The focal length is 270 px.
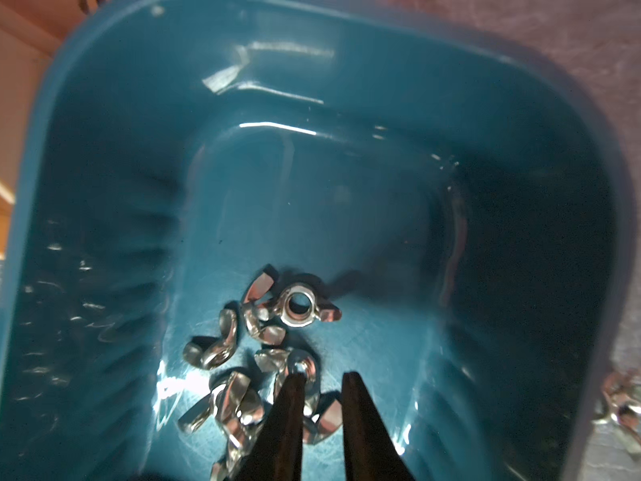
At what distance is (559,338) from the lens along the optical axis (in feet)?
0.256

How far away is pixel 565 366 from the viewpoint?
0.075m

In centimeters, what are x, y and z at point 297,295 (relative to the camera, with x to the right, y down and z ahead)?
(-1.2, 2.5, 13.5)

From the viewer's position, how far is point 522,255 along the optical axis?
9.5 centimetres

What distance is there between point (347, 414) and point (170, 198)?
113mm

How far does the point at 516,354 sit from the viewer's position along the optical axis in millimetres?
91

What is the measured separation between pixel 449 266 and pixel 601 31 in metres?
0.123

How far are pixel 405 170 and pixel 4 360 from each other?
15.7 cm

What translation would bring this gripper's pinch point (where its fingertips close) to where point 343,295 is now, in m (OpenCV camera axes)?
(0.012, -0.024, 0.039)

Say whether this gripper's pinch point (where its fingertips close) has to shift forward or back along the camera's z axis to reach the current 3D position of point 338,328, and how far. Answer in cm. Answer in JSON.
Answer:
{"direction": "forward", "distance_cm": 4.0}

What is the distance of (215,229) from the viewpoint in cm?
13.4

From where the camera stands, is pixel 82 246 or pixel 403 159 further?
pixel 403 159

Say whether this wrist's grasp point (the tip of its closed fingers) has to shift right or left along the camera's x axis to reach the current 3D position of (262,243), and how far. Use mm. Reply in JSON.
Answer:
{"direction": "left", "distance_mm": 29}

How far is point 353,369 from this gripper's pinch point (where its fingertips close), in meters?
0.046

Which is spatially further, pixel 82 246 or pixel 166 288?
pixel 166 288

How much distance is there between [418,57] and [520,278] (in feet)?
0.250

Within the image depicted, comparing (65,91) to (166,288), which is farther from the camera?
(166,288)

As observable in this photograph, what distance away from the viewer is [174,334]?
13.8 cm

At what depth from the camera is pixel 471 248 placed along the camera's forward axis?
12.4 centimetres

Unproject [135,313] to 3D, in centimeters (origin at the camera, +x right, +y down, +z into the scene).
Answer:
(-8.5, 3.1, 12.4)

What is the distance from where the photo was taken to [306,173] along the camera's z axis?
0.430 feet

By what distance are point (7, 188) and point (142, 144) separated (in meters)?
0.040

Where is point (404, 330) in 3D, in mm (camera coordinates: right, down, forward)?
(42, 41, 135)

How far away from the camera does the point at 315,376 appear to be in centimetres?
13.6

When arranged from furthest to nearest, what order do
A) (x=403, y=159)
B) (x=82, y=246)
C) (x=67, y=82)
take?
(x=403, y=159)
(x=82, y=246)
(x=67, y=82)

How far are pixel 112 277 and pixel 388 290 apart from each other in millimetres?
121

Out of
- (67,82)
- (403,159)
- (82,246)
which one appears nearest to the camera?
(67,82)
